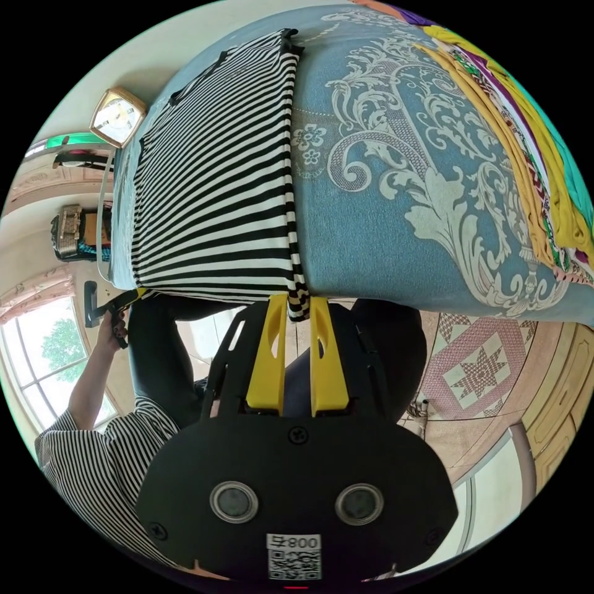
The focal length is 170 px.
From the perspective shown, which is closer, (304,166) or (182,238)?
(304,166)

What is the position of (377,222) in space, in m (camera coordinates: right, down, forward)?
(0.084, -0.083, 0.163)

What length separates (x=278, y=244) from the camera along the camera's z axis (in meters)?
0.203

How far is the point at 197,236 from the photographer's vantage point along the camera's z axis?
27.2 cm

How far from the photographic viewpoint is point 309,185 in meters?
0.186

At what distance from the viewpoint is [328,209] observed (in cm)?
18.2

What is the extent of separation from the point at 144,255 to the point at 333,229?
569 mm

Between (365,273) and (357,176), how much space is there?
0.112 meters

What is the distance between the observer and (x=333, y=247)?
0.188m

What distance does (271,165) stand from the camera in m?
0.192

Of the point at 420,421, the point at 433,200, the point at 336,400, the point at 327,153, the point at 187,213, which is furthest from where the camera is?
the point at 420,421

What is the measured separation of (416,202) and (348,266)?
10.5 cm

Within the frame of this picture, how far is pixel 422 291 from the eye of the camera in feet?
0.546

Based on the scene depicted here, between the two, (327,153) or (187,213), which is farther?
(187,213)

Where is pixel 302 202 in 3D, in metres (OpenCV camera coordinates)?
(0.005, -0.121, 0.193)

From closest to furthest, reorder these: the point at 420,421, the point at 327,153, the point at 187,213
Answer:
the point at 327,153, the point at 187,213, the point at 420,421

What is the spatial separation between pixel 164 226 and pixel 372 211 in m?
0.455

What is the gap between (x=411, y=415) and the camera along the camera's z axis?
2.870 ft

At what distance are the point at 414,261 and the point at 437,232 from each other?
0.041 meters

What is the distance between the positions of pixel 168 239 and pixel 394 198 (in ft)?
1.460

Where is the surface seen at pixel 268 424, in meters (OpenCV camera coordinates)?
(-0.010, 0.040, 0.047)

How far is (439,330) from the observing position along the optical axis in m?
0.733

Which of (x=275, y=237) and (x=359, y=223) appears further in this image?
(x=275, y=237)
